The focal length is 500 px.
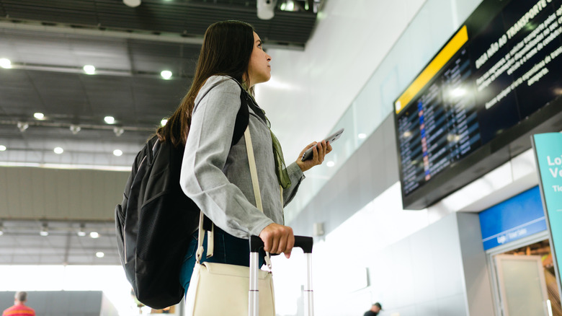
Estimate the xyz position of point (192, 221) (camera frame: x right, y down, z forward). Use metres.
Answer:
(-0.21, 0.15, 1.18)

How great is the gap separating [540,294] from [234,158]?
3743 mm

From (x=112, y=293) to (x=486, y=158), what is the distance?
2056cm

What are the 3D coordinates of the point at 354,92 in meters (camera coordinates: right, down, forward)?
(0.95, -0.85, 6.55)

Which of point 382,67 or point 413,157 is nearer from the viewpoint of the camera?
point 413,157

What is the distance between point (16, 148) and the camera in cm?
1530

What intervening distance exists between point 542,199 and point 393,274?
3.33 meters

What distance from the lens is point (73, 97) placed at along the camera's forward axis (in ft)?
39.6

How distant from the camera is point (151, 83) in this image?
38.0ft

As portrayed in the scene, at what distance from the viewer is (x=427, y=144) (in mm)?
4270

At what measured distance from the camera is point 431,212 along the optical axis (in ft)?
15.3

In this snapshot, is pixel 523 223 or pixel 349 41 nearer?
pixel 523 223

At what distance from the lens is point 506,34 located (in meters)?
3.30

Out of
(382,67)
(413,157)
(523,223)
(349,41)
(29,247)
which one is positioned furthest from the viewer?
(29,247)

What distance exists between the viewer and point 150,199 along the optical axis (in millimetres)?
1152

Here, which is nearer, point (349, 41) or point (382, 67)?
point (382, 67)

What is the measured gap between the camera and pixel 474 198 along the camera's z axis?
399 centimetres

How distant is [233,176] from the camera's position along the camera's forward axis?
1219mm

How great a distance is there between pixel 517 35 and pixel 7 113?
12.9m

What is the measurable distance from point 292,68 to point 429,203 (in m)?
5.79

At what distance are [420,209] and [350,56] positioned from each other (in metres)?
2.76

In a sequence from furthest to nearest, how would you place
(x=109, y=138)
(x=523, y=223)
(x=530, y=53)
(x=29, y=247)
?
(x=29, y=247) → (x=109, y=138) → (x=523, y=223) → (x=530, y=53)

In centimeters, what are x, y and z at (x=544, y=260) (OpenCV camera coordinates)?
(211, 82, 404)
